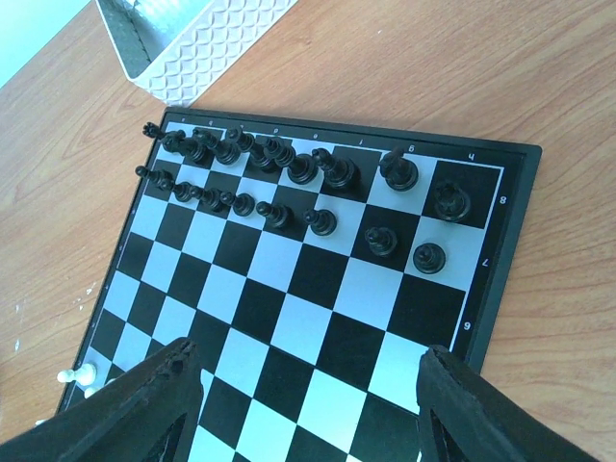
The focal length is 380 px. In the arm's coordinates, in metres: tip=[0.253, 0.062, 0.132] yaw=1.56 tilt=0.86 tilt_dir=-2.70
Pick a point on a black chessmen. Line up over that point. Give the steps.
Black chessmen: pixel (400, 173)
Spot straight below the gripper: (411, 343)
Offset right in the image ≈ 0.004 m
Offset up in the image ≈ 0.083 m
Image right, in the arm's axes = (cos(yaw), sin(yaw)) = (cos(1.56), sin(1.56)) = (0.011, 1.000)
Image up, in the arm's axes = (-sin(yaw), cos(yaw)) = (-1.000, 0.011)
Move = offset right · image right + offset up · image up = 0.004 · (0.011, 1.000) + 0.083 · (-1.000, 0.011) = (-0.083, 0.005) m
Goal = tip + move = (0.253, 0.062) + (-0.083, 0.005) = (0.170, 0.067) m
Length of the move = √((-0.083)² + 0.005²) = 0.083 m
Lined up already (within 0.02 m)? 0.083 ≥ 0.02, so no
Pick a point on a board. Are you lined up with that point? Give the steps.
Board: pixel (313, 327)
Spot straight below the gripper: (411, 343)
Offset right in the image ≈ -0.055 m
Offset up in the image ≈ 0.007 m
Image right, in the arm's axes = (cos(yaw), sin(yaw)) = (cos(1.56), sin(1.56)) = (0.011, 1.000)
Image up, in the arm's axes = (-sin(yaw), cos(yaw)) = (-1.000, 0.011)
Move = offset right · image right + offset up · image up = -0.055 · (0.011, 1.000) + 0.007 · (-1.000, 0.011) = (-0.008, -0.055) m
Goal = tip + move = (0.253, 0.062) + (-0.008, -0.055) = (0.245, 0.007) m
Length of the move = √((-0.008)² + (-0.055)²) = 0.056 m
Lined up (within 0.02 m)? 0.056 ≥ 0.02, so no
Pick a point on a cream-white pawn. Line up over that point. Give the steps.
Cream-white pawn: pixel (84, 375)
Spot straight below the gripper: (411, 343)
Offset right in the image ≈ -0.246 m
Offset up in the image ≈ -0.028 m
Image right, in the arm's axes = (cos(yaw), sin(yaw)) = (cos(1.56), sin(1.56)) = (0.011, 1.000)
Image up, in the arm's axes = (-sin(yaw), cos(yaw)) = (-1.000, 0.011)
Move = offset right · image right + offset up · image up = -0.246 · (0.011, 1.000) + (-0.028) · (-1.000, 0.011) = (0.025, -0.246) m
Goal = tip + move = (0.253, 0.062) + (0.025, -0.246) = (0.278, -0.184) m
Length of the move = √(0.025² + (-0.246)²) = 0.247 m
Lined up already (within 0.02 m)? 0.247 ≥ 0.02, so no
